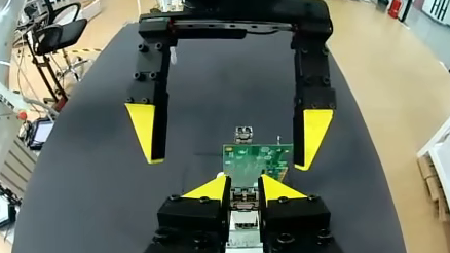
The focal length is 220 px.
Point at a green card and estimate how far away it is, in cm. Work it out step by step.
Position in the image: (258, 161)
Endpoints: (222, 165), (288, 165)
Span in the image = 288 - 222 = 66 px
Physical span ≈ 6.7 cm
Depth = focal length * physical span / span in the image = 220 * 6.7 / 66 = 22.3 cm
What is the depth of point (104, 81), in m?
0.438
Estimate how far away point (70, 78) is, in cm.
144.9
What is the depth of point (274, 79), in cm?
48.4
